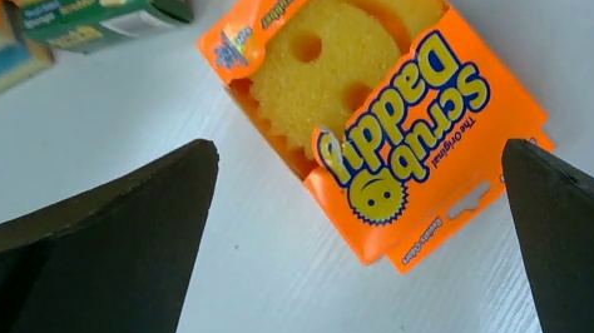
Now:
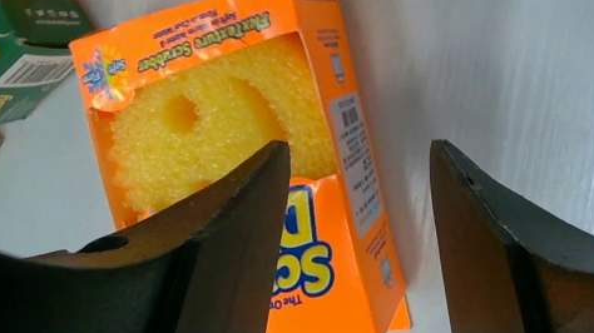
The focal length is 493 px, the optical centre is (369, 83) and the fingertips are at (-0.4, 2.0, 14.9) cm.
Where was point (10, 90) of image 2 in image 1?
[106, 30]
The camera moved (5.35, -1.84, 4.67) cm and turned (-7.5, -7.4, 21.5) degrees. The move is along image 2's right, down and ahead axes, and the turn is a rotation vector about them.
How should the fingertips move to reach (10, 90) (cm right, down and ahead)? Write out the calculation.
In image 1: (106, 30)
Lens distortion: small
With the camera's turn undone = (106, 30) rotated by (7.5, 7.4, -21.5) degrees = (167, 55)
Shift in x = 167 - 10 = 157 px
Pixels from centre = 167 - 369 = -202 px
Depth = (focal length · move right - pixels from centre · move ahead) / shift = (493 · 5.35 - (-202) · 4.67) / 157 = (2637.55 - (-943.34)) / 157 = 3580.89 / 157 = 22.8 cm
Right of the camera ≈ -16.9 cm
Down from the camera ≈ 0.4 cm
From the fingertips = (right, down, depth) - fingertips = (-16.9, 0.4, 22.8) - (-0.4, 2.0, 14.9) = (-16.5, -1.6, 7.9) cm
Would closing now pinch that exact spot? no
